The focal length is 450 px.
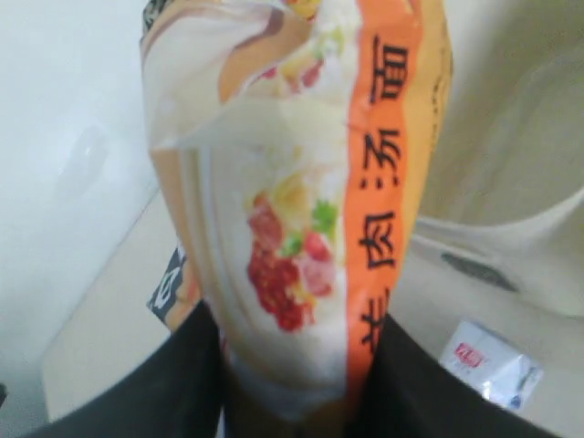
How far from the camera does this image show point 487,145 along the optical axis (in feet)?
1.33

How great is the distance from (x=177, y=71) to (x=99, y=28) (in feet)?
2.53

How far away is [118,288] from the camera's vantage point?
2.698 ft

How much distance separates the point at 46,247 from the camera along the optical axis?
833 mm

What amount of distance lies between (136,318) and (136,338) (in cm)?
4.1

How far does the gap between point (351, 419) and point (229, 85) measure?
53 mm

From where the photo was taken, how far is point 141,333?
678 millimetres

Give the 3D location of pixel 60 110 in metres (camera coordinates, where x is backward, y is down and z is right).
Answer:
(-0.764, -0.150, -0.387)

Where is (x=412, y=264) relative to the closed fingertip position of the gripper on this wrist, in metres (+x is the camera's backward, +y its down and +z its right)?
(-0.288, 0.026, 0.111)

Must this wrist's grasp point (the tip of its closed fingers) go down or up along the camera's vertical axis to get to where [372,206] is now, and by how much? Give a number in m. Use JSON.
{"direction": "up", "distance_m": 0.031}

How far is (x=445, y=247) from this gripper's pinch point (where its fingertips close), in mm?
189

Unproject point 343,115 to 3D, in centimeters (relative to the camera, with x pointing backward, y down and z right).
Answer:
(-6.7, -1.3, 0.8)

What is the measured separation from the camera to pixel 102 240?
89.1 centimetres

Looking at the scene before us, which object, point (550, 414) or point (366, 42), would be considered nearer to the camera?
point (366, 42)

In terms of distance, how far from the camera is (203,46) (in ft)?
0.26

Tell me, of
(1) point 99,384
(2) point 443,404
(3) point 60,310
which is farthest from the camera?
(3) point 60,310

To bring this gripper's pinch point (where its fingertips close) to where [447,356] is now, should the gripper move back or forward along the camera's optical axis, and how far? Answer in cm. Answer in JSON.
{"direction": "forward", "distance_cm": 17.4}

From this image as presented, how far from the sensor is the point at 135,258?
2.764 ft

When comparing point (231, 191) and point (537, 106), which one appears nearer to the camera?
point (231, 191)

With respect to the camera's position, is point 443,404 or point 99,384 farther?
point 99,384

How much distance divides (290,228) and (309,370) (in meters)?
0.02

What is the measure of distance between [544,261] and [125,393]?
22.0 cm

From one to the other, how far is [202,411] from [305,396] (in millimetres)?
16

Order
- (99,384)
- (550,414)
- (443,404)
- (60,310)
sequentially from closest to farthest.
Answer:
(443,404), (550,414), (99,384), (60,310)

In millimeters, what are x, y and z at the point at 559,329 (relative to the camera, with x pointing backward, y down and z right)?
(-303, 87, 180)

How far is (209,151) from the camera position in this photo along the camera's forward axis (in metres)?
0.07

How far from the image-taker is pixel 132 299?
29.83 inches
